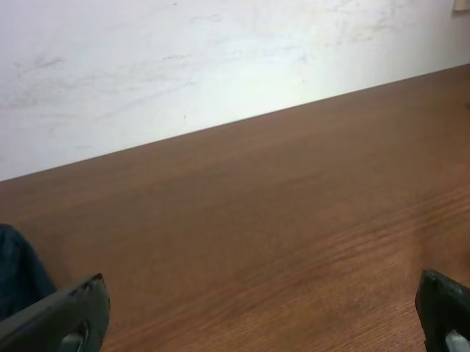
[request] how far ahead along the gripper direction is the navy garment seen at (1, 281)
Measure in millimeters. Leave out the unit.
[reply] 142
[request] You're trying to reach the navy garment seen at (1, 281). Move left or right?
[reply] left
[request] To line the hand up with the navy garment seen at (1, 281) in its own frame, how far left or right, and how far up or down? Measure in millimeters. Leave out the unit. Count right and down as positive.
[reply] (-237, 139)
